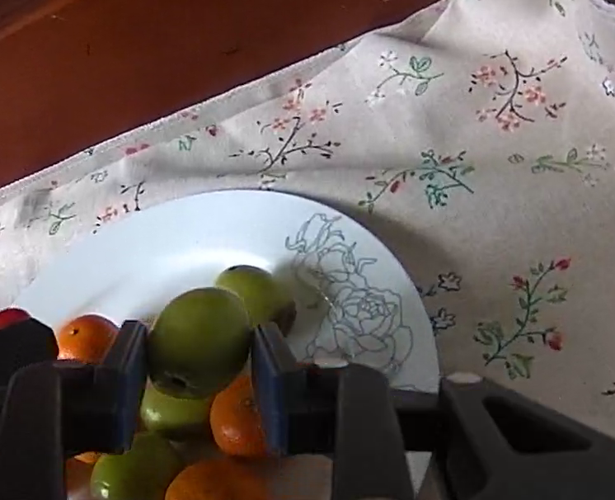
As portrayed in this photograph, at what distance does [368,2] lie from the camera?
12.04 inches

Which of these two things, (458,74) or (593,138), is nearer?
(593,138)

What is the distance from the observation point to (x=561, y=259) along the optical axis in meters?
0.22

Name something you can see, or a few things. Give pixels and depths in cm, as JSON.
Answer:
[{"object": "green fruit", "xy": [197, 339], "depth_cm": 13.5}, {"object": "piled oranges", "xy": [237, 417], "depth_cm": 18.7}]

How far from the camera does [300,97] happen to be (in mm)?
325

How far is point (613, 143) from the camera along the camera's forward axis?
9.43 inches

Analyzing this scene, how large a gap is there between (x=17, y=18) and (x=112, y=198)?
105 millimetres

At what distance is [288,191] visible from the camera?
267 mm

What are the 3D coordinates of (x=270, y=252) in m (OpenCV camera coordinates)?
(-0.015, 0.001, 0.253)

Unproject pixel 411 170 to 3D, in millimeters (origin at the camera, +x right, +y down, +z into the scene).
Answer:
(45, -33, 256)

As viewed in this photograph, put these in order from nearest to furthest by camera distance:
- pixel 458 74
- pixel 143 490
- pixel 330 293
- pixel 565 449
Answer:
pixel 565 449
pixel 143 490
pixel 330 293
pixel 458 74

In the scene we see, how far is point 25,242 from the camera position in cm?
31.0

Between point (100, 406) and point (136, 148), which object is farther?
point (136, 148)

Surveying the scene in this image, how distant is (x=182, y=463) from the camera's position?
192 millimetres

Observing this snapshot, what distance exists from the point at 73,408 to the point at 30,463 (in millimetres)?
29

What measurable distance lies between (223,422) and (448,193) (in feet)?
0.41

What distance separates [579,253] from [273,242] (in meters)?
0.12

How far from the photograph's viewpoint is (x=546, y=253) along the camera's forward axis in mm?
222
